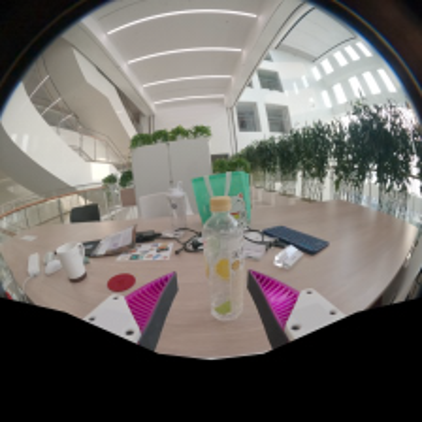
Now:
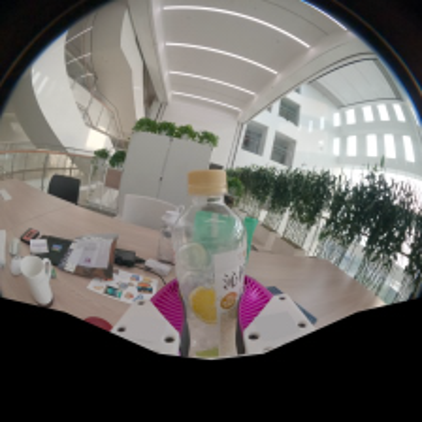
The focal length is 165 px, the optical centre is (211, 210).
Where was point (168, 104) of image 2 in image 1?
[155, 115]
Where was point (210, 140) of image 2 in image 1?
[203, 132]
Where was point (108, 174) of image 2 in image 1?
[122, 195]
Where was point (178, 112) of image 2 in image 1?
[166, 118]
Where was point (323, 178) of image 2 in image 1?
[317, 129]
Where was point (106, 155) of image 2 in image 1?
[114, 179]
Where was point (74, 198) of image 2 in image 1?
[96, 217]
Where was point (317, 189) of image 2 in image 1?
[316, 141]
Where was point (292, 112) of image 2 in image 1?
[273, 80]
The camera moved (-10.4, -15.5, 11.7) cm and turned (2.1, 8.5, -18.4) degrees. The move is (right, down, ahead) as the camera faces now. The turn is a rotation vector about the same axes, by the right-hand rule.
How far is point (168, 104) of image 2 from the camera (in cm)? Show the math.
In image 1: (155, 115)
Lens distortion: too large to triangulate
Estimated depth ~ 722.8 cm
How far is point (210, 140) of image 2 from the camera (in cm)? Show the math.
In image 1: (203, 132)
Lens distortion: too large to triangulate
Estimated depth ~ 296.5 cm
